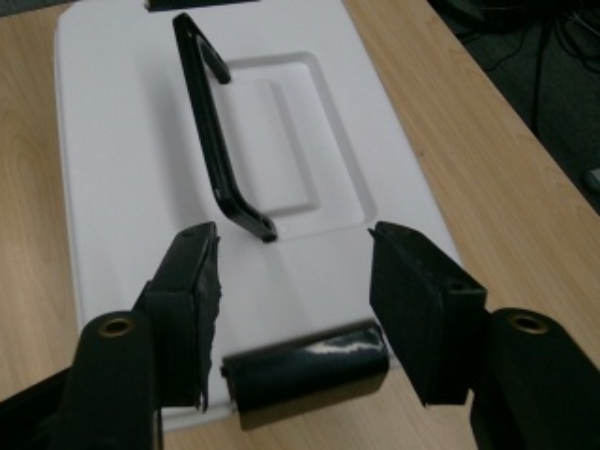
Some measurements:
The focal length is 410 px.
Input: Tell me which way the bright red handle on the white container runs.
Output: The handle isn't red; it is black, and it runs roughly lengthwise along the container's top.
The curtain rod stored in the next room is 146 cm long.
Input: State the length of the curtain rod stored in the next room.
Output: The curtain rod is 146 cm long.
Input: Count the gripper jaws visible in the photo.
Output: Two jaws
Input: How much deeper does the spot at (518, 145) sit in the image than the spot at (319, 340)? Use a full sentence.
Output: The difference in camera distance, the spot at (518, 145) minus the spot at (319, 340), is 26.0 cm.
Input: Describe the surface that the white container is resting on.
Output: It rests on a light brown surface with a wood-grain look.
